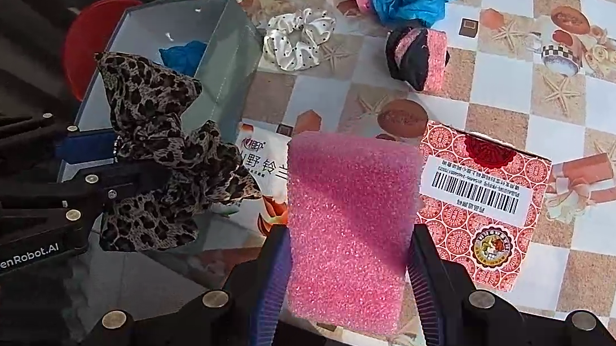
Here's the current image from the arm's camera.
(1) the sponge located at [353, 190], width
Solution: That'd be about 4.4 centimetres.
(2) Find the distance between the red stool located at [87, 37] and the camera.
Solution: Looks like 68.2 centimetres.
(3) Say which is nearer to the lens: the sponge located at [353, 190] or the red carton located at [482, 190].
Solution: That's the sponge.
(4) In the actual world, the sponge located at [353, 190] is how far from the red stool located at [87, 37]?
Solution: About 93.2 centimetres apart.
